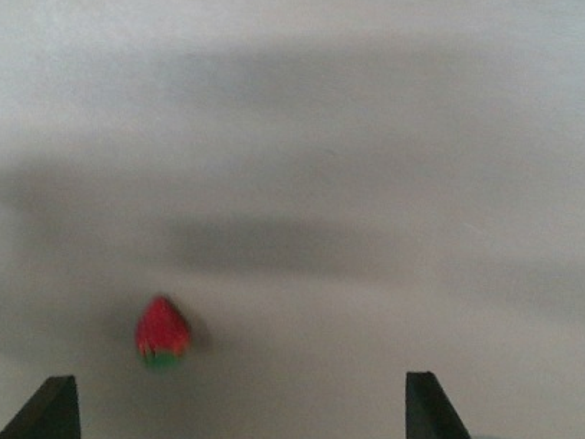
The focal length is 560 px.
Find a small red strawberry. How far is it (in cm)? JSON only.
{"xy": [163, 331], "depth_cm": 33.3}
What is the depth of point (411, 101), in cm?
26.5
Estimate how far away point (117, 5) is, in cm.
30.3
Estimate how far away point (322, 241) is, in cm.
29.6
